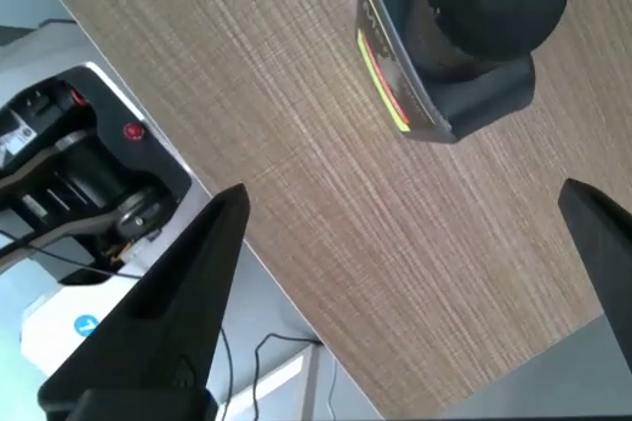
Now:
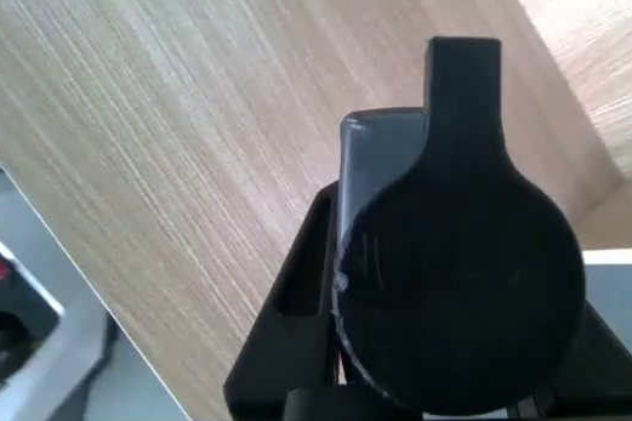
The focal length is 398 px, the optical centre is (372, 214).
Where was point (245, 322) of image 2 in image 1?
[368, 215]
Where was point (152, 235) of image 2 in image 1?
[247, 94]
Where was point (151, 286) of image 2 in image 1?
[251, 163]
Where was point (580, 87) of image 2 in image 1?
out of view
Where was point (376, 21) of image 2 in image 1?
out of view
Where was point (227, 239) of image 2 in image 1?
[344, 101]
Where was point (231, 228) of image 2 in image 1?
[349, 85]
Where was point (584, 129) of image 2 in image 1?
out of view
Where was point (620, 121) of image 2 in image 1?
out of view
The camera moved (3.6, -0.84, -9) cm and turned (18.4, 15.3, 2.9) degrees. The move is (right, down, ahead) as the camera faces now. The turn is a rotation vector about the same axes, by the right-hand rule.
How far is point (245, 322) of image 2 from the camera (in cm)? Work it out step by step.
Same point in image 1: (368, 215)
Lens distortion: small
With the camera's turn undone = (368, 215) rotated by (-18.4, -15.3, -2.9) degrees = (258, 354)
Parallax in y = 354 - 322 = 32 px
Pixels from centre = 354 - 214 = 140 px
Depth = (focal length * move down - pixels from centre * move ahead) / parallax = (398 * (-0.84) - 140 * (-9)) / 32 = (-334.32 - (-1260)) / 32 = 925.68 / 32 = 28.9 cm
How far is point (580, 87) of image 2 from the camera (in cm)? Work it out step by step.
Same point in image 1: out of view, so can't triangulate
Estimated depth ≈ 42.6 cm
